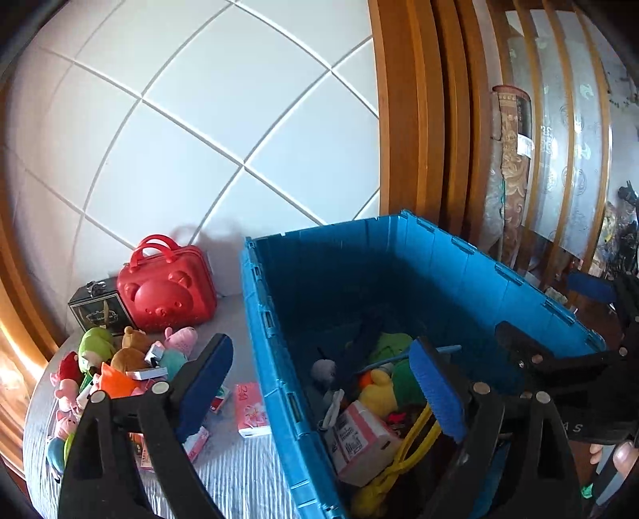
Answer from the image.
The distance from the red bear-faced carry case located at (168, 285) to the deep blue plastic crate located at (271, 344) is 491 millimetres.
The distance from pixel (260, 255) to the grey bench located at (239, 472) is 449 millimetres.
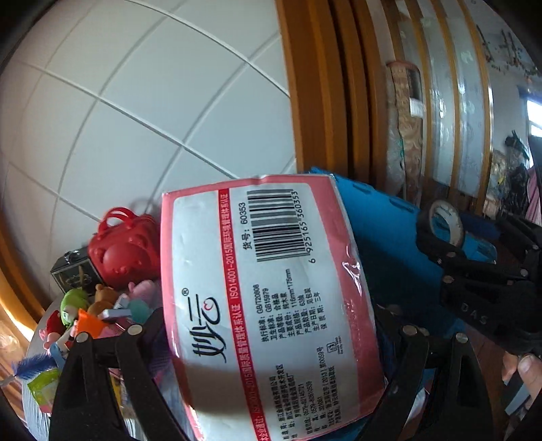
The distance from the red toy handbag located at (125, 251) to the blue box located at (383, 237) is 748 millimetres.
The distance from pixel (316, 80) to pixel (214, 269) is 822 millimetres.
